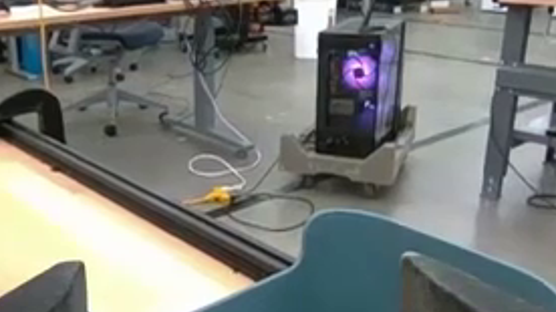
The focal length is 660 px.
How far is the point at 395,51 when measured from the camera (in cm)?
290.8

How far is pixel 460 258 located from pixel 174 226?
258 millimetres

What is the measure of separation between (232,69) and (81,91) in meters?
1.331

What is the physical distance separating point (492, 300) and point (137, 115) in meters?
3.969

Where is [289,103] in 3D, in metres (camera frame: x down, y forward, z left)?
(-0.330, 4.200, -0.048)

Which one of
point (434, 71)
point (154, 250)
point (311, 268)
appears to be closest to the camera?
point (311, 268)

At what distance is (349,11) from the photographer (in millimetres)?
6072

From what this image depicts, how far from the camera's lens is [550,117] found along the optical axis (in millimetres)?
3214

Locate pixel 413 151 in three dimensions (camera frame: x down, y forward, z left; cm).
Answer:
(-1.7, 339.2, -65.6)

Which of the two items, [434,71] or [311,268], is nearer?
[311,268]

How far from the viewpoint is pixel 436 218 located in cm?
266.5

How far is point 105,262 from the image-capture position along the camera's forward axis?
1.566ft

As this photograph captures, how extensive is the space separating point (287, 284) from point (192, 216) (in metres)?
0.175

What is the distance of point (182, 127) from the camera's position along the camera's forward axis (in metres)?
3.549

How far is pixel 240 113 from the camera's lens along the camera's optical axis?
13.147 ft

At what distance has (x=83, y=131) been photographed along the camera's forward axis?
11.946 ft

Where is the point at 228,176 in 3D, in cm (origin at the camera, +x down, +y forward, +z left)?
(9.6, 305.2, 24.4)

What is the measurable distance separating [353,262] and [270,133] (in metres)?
3.255

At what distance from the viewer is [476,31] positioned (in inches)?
241.36

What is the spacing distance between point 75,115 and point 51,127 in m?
3.228

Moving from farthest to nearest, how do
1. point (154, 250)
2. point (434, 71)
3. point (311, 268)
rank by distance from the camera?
point (434, 71) → point (154, 250) → point (311, 268)

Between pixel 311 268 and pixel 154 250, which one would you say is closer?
pixel 311 268
